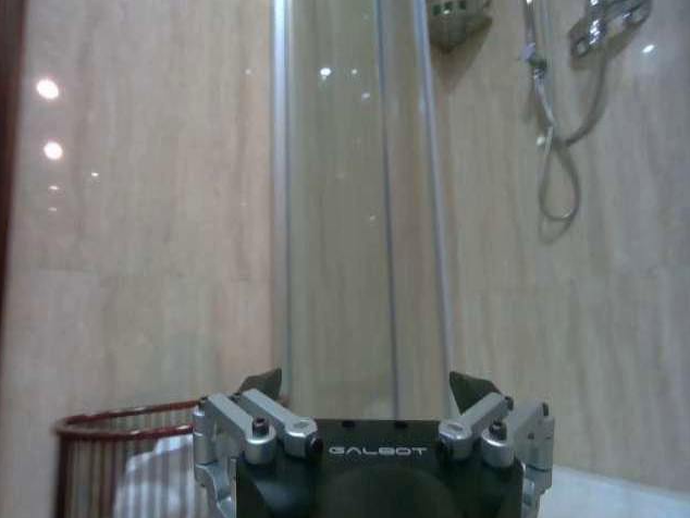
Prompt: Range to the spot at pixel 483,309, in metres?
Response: 1.382 metres

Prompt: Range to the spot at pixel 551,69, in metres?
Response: 1.285 metres

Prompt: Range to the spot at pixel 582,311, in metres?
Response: 1.137 metres

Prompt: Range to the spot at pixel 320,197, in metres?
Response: 0.881 metres

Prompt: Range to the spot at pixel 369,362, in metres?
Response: 0.711 metres

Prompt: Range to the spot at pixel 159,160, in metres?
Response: 0.821 metres

